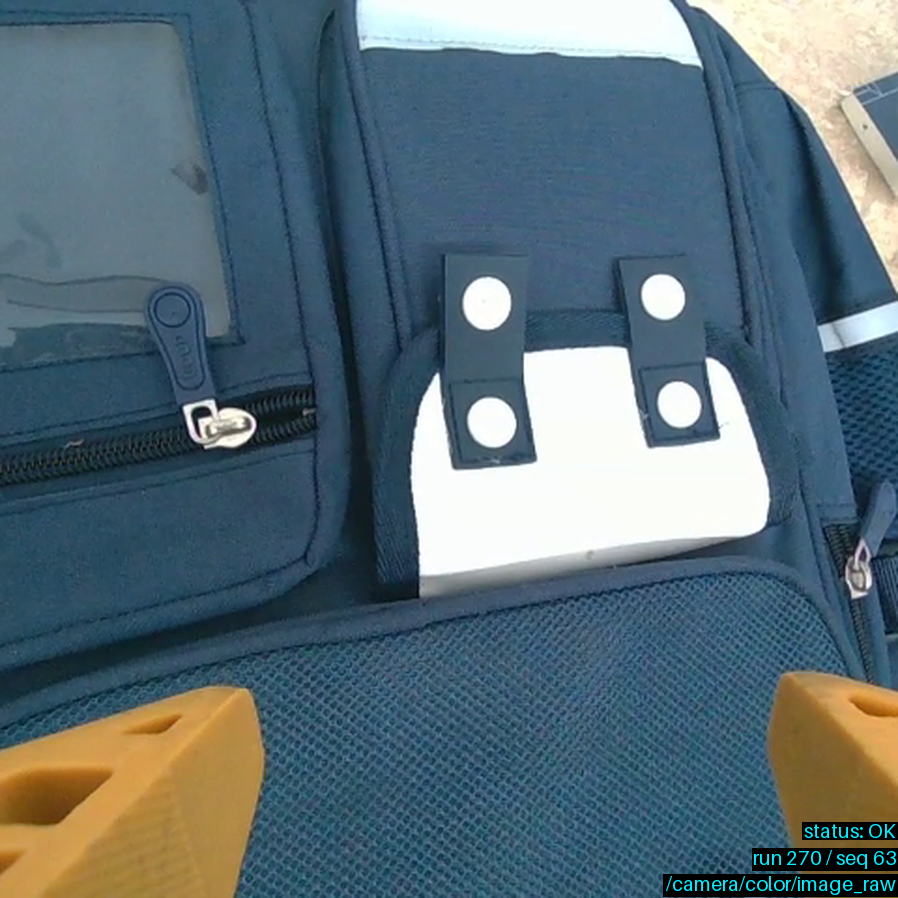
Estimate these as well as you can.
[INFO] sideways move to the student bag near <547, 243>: Right: 11 mm.
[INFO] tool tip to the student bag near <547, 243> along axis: 148 mm.
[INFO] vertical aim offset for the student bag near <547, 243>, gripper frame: Up: 31 mm.
